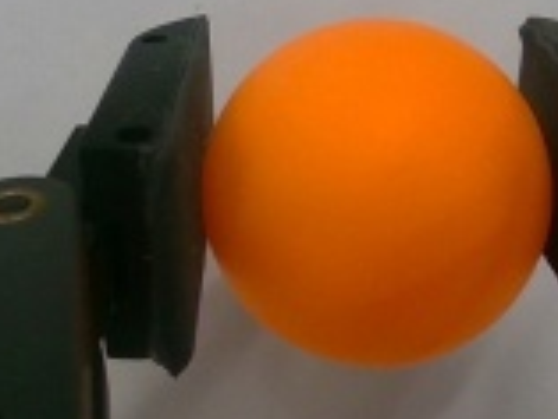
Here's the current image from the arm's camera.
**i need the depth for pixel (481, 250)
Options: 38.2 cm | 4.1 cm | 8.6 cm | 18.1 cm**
8.6 cm

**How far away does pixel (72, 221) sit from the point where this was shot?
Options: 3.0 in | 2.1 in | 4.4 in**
3.0 in

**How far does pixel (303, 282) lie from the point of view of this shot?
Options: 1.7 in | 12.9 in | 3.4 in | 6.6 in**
3.4 in

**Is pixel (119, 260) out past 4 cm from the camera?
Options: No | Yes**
Yes

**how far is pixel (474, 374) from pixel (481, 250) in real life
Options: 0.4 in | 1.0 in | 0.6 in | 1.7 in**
1.7 in

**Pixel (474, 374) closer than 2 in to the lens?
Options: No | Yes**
No

